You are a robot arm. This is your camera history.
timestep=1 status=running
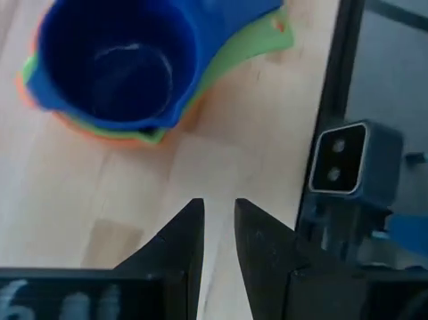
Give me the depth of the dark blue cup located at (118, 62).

17.3 cm

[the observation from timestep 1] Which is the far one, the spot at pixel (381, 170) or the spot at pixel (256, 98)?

The spot at pixel (256, 98)

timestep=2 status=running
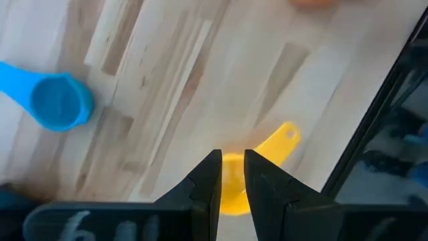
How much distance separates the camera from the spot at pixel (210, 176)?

7.4 cm

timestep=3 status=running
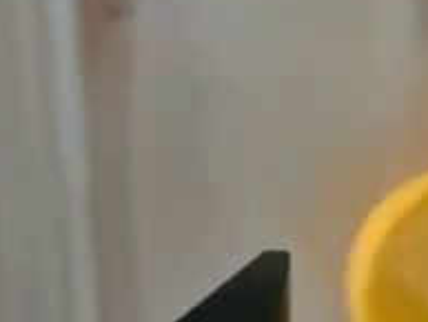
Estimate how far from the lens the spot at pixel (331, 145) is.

21.8 cm

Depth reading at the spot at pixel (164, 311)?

22.1 cm

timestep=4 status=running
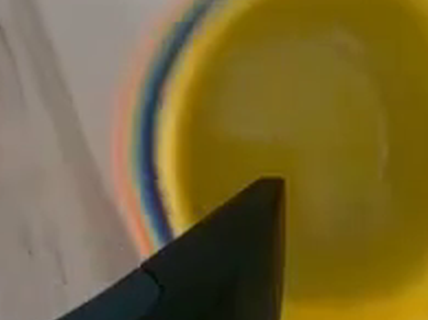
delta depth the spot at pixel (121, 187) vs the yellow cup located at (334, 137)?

5.5 cm

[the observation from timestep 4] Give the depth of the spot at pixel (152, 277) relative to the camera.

7.5 cm

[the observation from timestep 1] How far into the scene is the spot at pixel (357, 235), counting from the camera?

17.3 cm

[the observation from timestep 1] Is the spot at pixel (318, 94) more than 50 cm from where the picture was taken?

No

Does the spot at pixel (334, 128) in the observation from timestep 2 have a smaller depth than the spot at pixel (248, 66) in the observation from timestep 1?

No

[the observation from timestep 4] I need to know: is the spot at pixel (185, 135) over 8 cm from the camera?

Yes

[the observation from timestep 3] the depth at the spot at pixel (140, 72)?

21.7 cm

